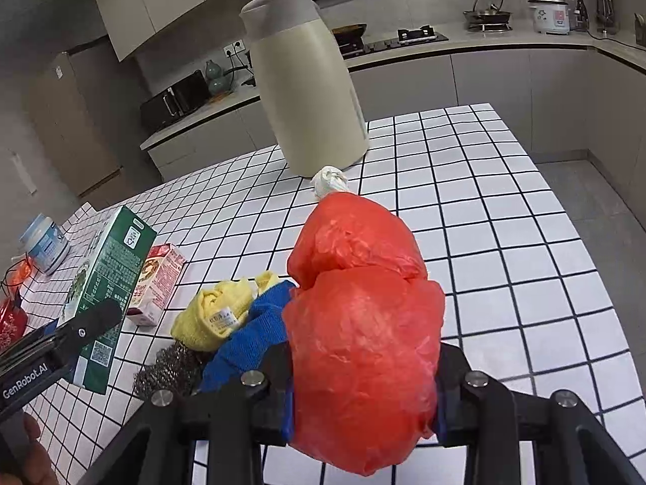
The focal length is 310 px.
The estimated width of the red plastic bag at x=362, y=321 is 4.7 cm.
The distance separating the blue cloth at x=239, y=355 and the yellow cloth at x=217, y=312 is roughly 4.1 cm.
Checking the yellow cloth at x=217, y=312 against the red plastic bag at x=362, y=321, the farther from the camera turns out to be the yellow cloth.
